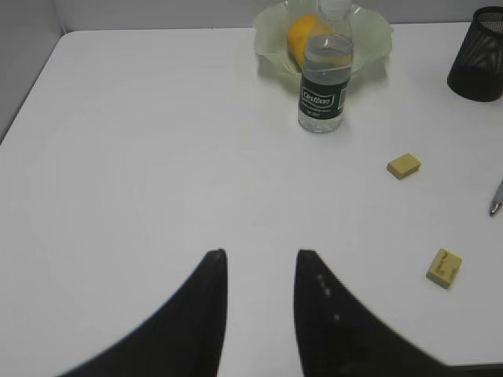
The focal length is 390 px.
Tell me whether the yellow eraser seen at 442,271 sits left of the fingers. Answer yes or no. No.
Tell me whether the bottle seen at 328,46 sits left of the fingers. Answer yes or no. No.
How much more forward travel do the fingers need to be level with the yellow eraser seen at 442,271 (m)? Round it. 0.21 meters.
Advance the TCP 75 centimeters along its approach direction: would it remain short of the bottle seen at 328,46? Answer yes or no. No.
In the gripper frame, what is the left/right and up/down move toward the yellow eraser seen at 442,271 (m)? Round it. 0.18 meters right, then 0.14 meters down.
